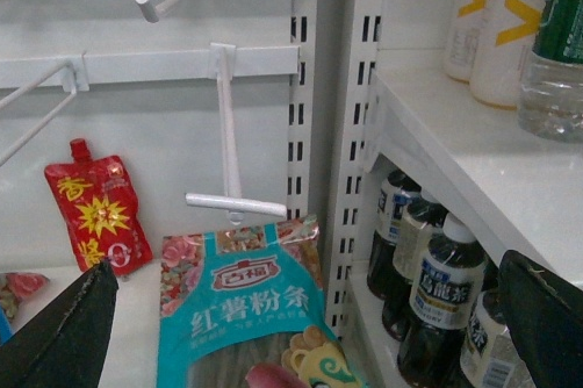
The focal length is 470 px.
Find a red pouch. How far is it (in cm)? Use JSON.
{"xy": [95, 213], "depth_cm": 55.0}
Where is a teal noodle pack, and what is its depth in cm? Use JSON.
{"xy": [252, 352], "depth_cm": 42.6}
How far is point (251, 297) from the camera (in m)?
0.488
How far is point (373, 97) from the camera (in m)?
0.521
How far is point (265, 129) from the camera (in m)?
0.549
